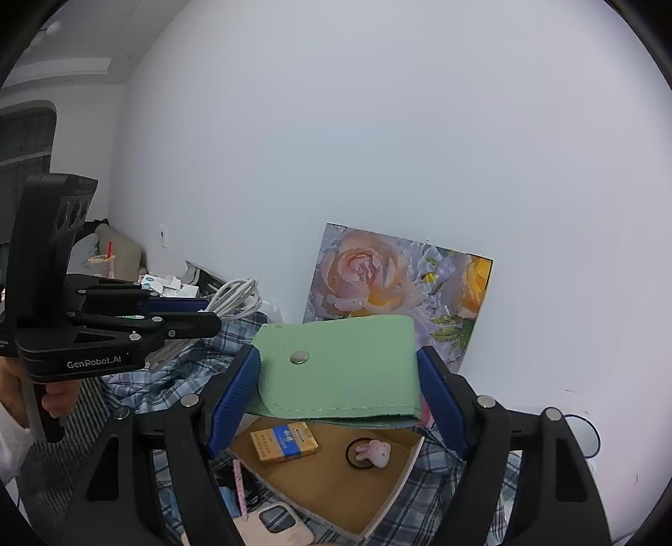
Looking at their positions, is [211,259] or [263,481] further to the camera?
[211,259]

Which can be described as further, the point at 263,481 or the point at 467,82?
the point at 467,82

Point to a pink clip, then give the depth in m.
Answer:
[239, 479], 0.231 m

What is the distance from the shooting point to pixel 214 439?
0.06 m

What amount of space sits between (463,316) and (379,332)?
0.909 ft

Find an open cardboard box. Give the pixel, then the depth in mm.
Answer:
(336, 487), 263 mm

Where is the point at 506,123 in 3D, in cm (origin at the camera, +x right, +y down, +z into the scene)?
(26.7, -24.5, 28.1)

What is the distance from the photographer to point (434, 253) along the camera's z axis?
373 millimetres

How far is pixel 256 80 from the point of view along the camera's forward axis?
0.52 meters

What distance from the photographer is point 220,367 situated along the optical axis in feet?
1.46

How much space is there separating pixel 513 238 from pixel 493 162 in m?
0.12

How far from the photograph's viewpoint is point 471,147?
12.73 inches

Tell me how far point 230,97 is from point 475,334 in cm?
86.3

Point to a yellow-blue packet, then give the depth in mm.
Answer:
(283,440), 312 mm

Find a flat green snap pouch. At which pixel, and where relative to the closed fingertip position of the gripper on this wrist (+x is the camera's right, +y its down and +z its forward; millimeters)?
[345, 370], offset (3, 3, -21)

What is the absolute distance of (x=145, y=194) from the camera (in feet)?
3.32

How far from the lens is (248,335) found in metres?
0.53

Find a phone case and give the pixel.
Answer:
(279, 524)

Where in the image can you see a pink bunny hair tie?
(372, 453)

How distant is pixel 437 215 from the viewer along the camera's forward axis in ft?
1.25

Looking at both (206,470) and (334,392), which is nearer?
(206,470)

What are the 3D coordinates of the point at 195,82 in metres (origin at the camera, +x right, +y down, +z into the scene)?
(-0.546, -0.769, 0.665)

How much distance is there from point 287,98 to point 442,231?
1.505 ft
